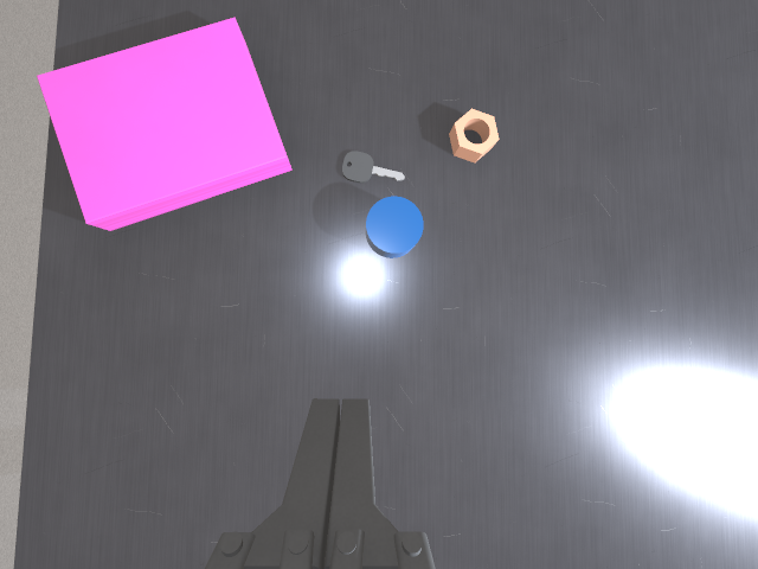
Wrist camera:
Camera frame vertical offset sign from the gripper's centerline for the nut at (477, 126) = up
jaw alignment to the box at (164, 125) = 0.137 metres left and 0.096 metres up
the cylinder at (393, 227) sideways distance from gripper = 0.027 metres right
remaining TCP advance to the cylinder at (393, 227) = 0.150 metres
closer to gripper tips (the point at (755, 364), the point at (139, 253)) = the point at (139, 253)
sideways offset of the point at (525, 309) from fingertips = 0.134 metres right
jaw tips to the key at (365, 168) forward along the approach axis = 0.193 metres
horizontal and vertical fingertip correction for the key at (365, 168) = 0.006 metres right and 0.065 metres up
